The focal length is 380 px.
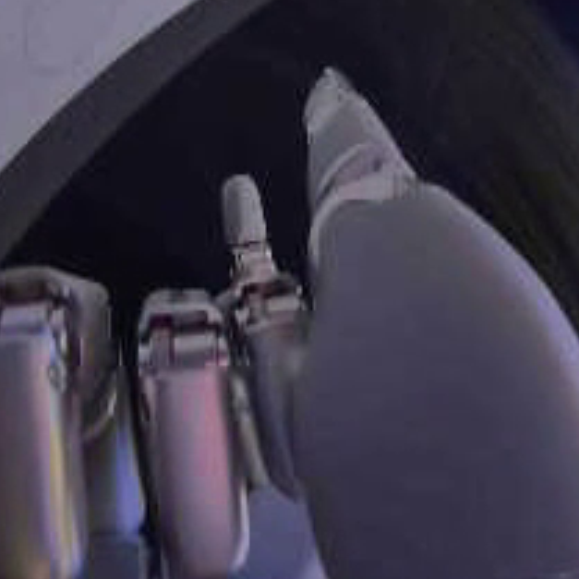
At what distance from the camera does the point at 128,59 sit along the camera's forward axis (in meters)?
0.254

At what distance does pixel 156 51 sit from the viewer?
280 mm

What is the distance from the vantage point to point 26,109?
171 mm

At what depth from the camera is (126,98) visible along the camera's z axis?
0.283 metres

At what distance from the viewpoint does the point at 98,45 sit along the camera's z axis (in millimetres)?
195

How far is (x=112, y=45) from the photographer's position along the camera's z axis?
0.680ft

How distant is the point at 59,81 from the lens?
0.601 ft
